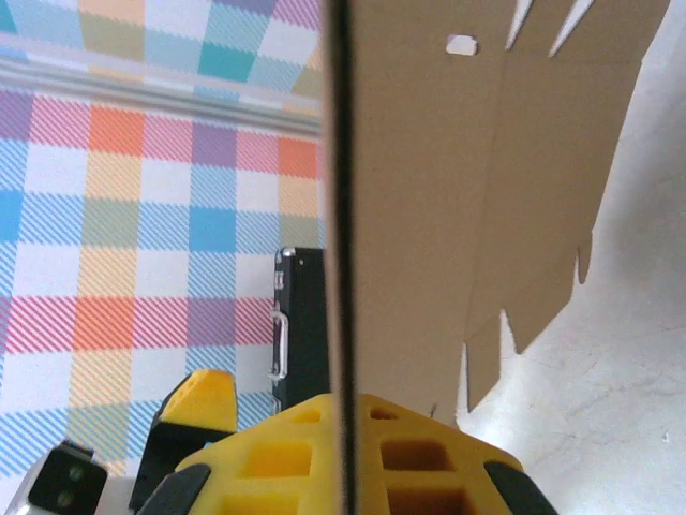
Between the surface at x=292, y=221 and the surface at x=107, y=28, the lens is nearest to the surface at x=107, y=28.
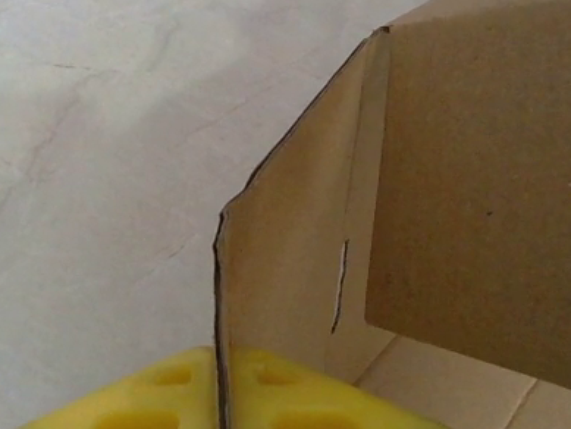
Between the surface at x=498, y=185 and the surface at x=43, y=107, the lens is nearest to the surface at x=498, y=185.
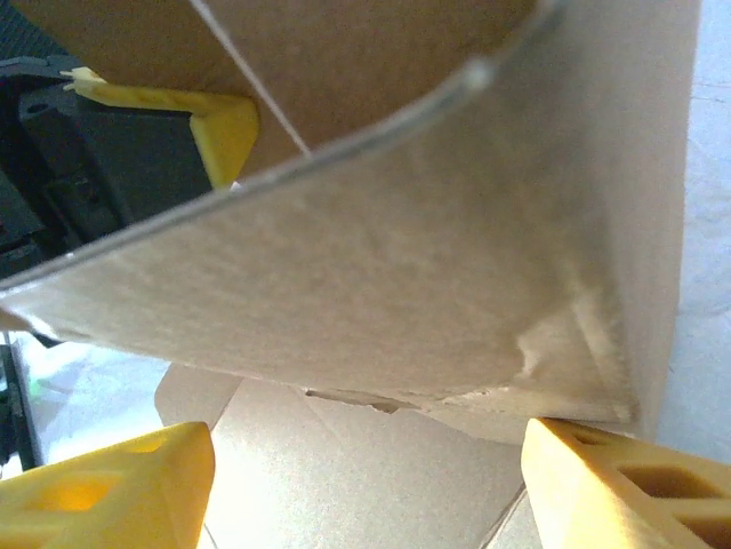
Between the surface at x=547, y=450 and the surface at x=294, y=514, the lens is nearest to the surface at x=547, y=450.
